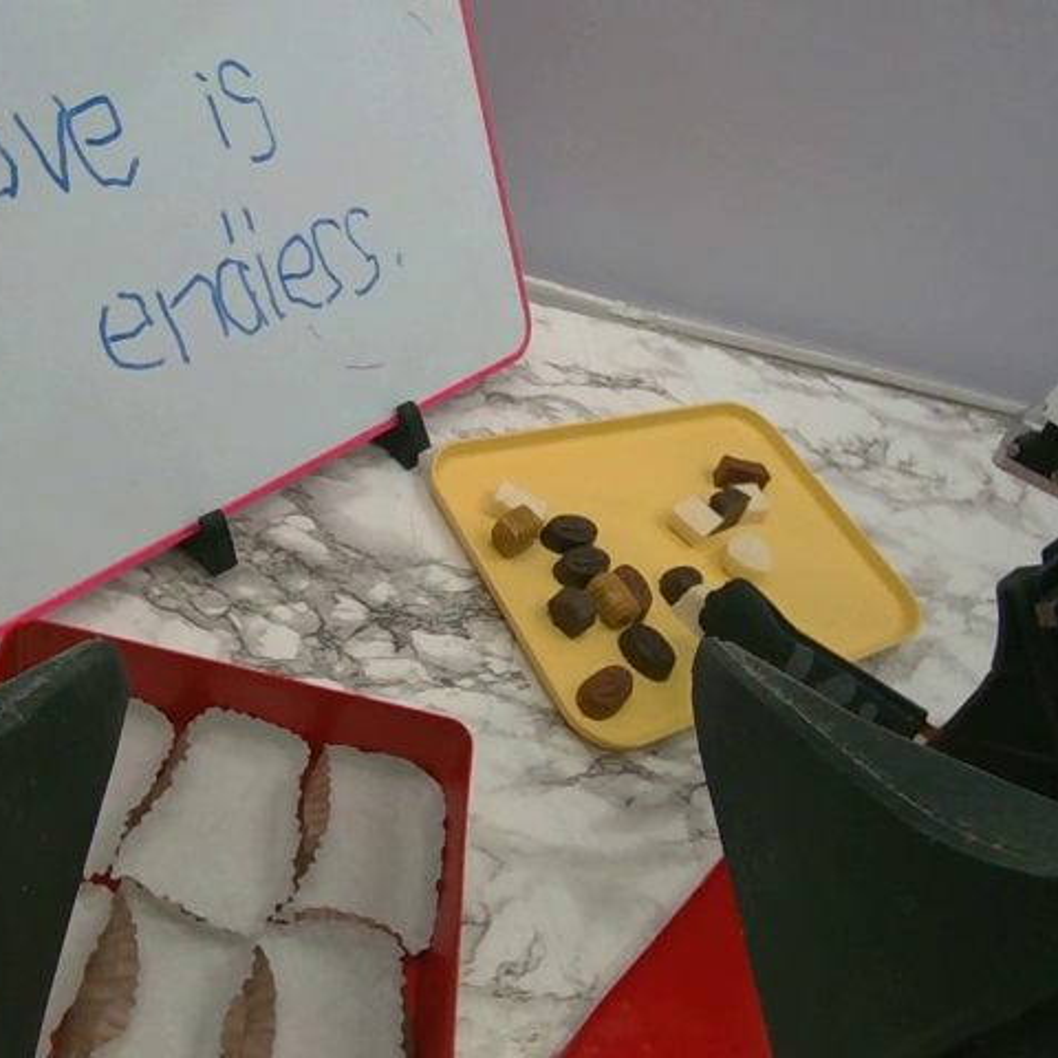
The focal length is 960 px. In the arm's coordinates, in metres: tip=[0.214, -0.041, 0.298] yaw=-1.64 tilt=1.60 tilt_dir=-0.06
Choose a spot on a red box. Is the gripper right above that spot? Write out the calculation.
Red box: at (236, 684)
Where the gripper would land: below the image
Offset right in the image ≈ -0.010 m
Offset up in the image ≈ 0.143 m
Image right, in the arm's axes = (cos(yaw), sin(yaw)) = (cos(-1.64), sin(-1.64)) = (-0.069, -0.998)
Image up, in the arm's axes = (-sin(yaw), cos(yaw)) = (0.998, -0.069)
Move = offset right × image right + offset up × image up = -0.010 × (-0.069, -0.998) + 0.143 × (0.998, -0.069) = (0.143, 0.000) m
Goal = tip + move = (0.214, -0.041) + (0.143, 0.000) = (0.357, -0.041) m
Distance to move = √(0.143² + 0.000²) = 0.143 m
Lined up (within 0.02 m)? 0.143 ≥ 0.02, so no
